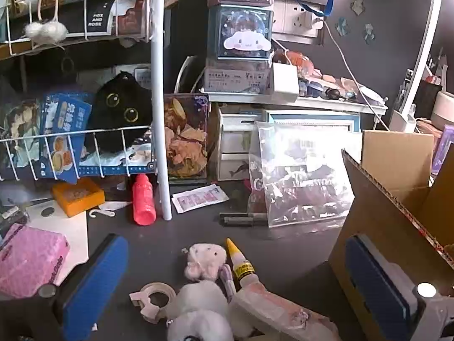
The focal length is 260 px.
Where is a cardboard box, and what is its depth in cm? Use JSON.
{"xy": [393, 212], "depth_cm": 16.0}
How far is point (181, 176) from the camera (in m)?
0.44
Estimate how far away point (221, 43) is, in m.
0.36
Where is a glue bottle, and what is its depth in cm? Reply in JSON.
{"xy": [241, 262], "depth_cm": 28.3}
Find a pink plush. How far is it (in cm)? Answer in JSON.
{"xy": [205, 260], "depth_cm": 27.9}
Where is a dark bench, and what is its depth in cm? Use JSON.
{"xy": [137, 237], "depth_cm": 32.4}
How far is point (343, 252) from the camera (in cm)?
27.5
